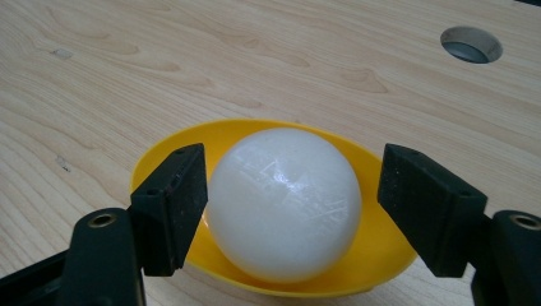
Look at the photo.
Does the ball @ (282, 213) fit in 3.4 inches of space side to side? (Y/N) -> Y.
Estimate the real-world distance between the yellow plastic duck-faced bowl @ (380, 255) and the ball @ (282, 213). Give it in inches. Roughly is fine. Number only. -> 2
